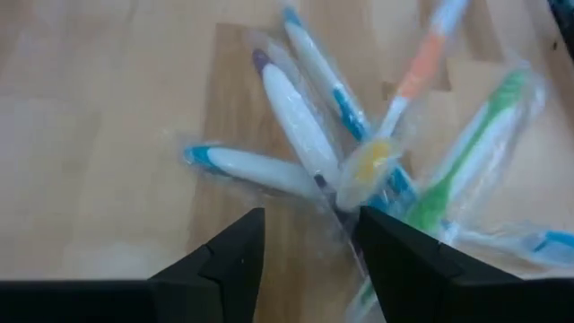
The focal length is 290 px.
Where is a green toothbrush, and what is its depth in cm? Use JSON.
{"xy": [435, 203], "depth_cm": 11.1}
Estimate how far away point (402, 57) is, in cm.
16.7
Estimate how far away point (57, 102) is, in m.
0.123
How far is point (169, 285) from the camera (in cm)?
3.6
